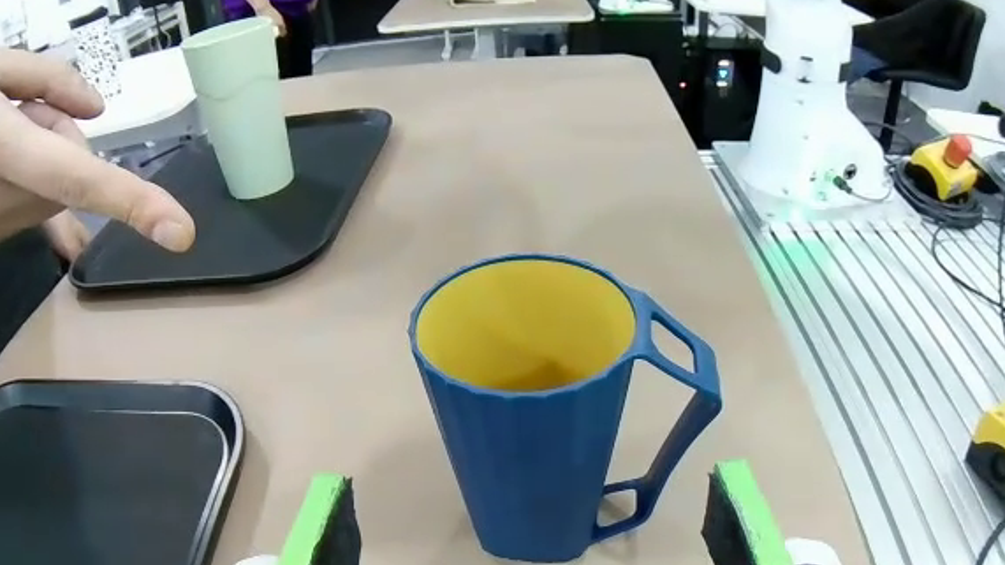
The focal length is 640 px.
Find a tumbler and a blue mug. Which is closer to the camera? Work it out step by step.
Tumbler: pixel (242, 110), depth ≈ 50.5 cm
Blue mug: pixel (550, 405), depth ≈ 18.6 cm
Compare the depths: 18.6 < 50.5
Closer: blue mug
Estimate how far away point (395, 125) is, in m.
0.679
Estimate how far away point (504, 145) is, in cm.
62.3
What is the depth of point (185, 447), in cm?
31.3
